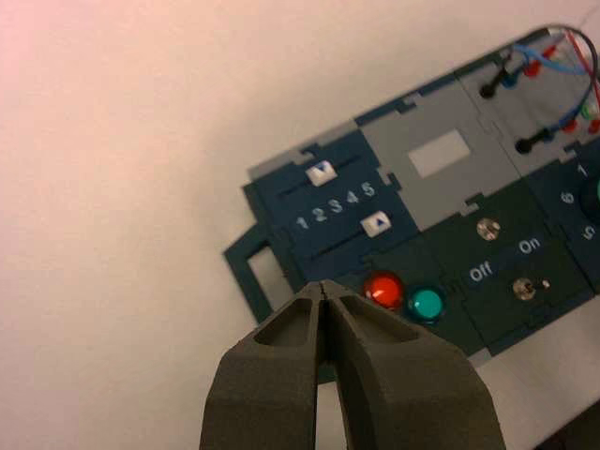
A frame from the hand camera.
Q1. At what distance from the camera does pixel (444, 80) appear? [cm]
A1. 34.9

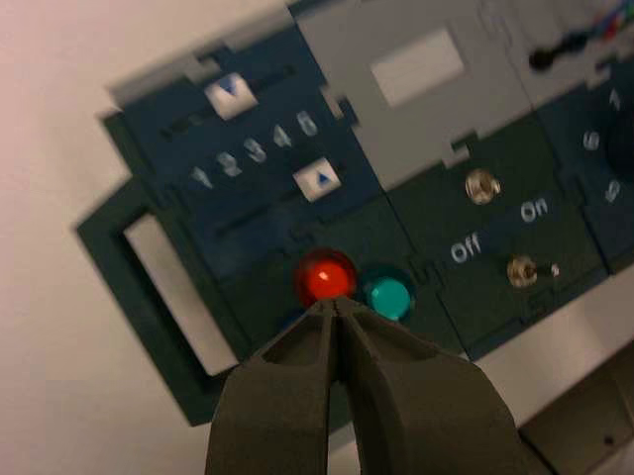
Q2. At what distance from the camera does pixel (439, 116) appear? [cm]
A2. 23.3

